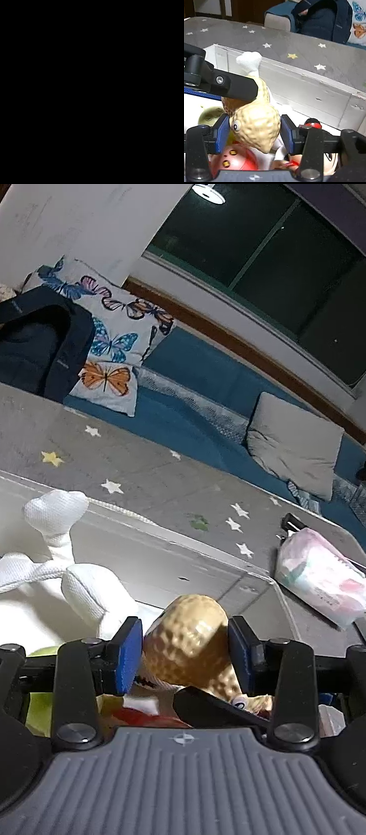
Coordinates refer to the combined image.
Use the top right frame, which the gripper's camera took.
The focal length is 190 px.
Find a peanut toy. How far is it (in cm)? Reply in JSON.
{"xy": [254, 128], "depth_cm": 12.5}
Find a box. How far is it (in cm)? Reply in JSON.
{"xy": [331, 84], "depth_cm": 22.5}
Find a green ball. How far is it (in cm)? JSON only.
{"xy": [211, 115], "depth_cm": 21.1}
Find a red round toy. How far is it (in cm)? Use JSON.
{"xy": [233, 158], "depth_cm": 16.0}
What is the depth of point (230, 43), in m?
0.500
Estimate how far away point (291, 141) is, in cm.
9.9
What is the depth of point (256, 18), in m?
2.457
